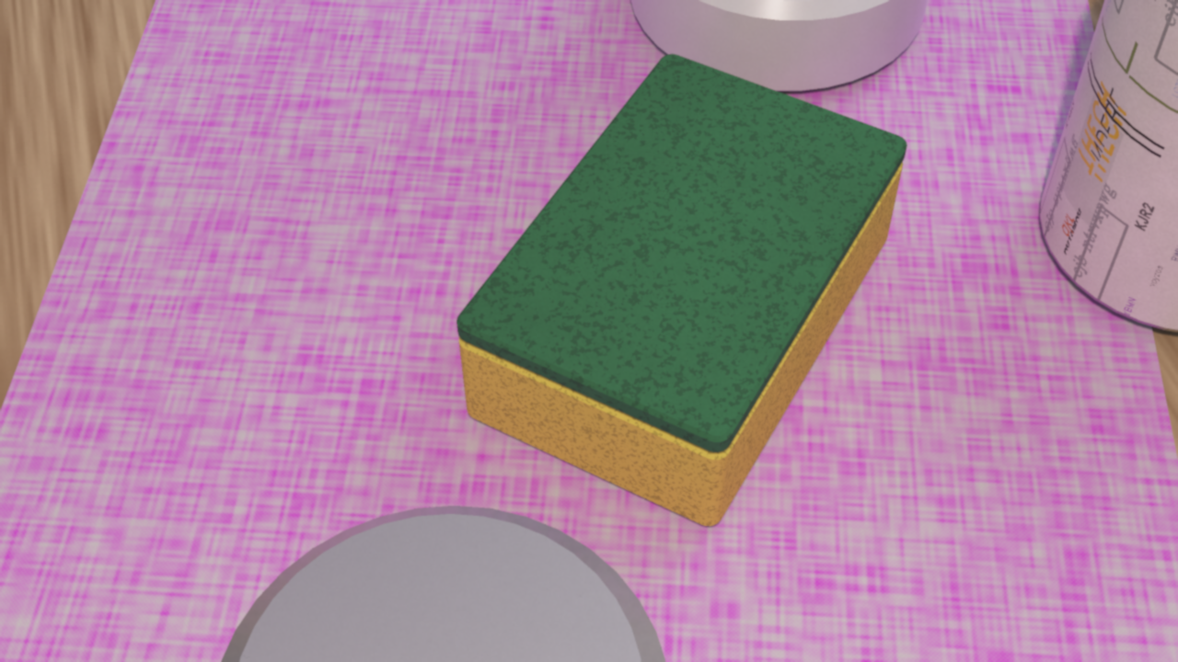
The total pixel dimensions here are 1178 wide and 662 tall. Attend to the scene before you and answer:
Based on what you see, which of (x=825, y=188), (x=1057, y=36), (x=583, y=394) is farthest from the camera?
(x=1057, y=36)

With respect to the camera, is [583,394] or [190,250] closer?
[583,394]

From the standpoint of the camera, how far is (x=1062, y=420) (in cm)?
39.6

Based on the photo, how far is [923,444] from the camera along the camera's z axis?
15.42 inches

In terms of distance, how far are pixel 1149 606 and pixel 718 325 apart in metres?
0.120

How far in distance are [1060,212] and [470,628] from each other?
0.819ft

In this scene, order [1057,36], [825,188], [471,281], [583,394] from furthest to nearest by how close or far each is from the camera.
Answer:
[1057,36]
[471,281]
[825,188]
[583,394]

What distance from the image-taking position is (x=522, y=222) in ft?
1.443

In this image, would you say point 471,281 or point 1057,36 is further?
point 1057,36

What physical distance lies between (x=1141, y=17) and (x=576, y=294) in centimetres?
14.5

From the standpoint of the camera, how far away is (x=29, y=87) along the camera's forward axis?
1.568 feet

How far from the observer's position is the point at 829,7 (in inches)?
17.56

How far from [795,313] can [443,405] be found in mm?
95

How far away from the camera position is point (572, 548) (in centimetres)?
23.4

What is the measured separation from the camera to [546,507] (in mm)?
381

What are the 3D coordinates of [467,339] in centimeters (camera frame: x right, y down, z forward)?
(-2.9, 0.2, 36.9)

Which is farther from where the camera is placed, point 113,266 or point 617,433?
point 113,266

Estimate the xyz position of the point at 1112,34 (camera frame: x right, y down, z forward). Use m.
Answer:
(0.125, -0.071, 0.372)

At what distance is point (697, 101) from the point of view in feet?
1.358

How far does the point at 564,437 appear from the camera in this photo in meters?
0.379

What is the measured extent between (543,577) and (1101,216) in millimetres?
226

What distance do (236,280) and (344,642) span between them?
0.722 ft

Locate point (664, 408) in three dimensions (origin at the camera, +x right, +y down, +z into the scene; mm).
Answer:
(17, 18, 351)
